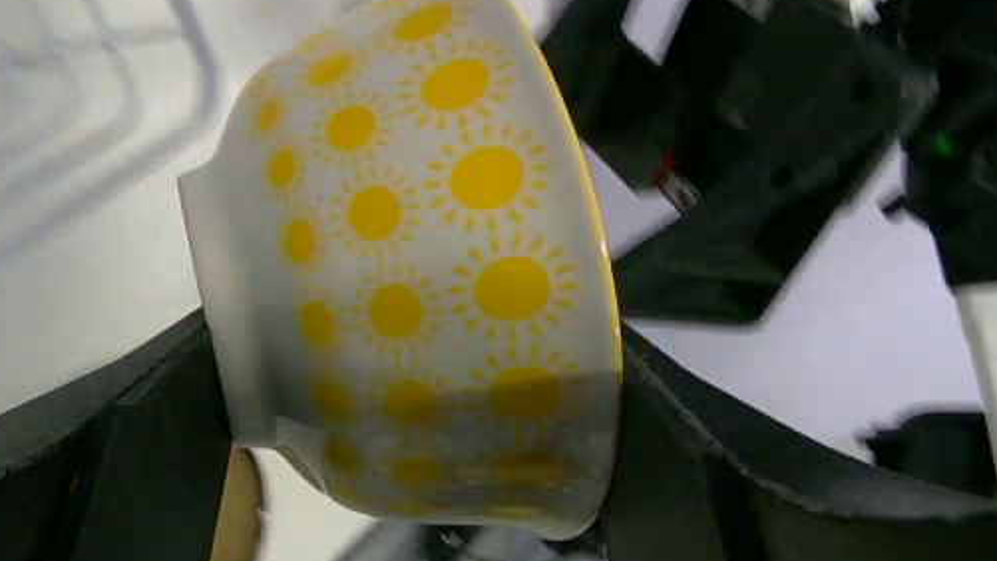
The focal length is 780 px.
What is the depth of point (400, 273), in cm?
10.7
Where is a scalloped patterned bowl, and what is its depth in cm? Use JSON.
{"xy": [393, 209], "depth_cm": 10.8}
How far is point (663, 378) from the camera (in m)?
0.10
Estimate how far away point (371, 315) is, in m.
0.11
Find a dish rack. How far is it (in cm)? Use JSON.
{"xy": [6, 54], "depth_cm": 33.4}
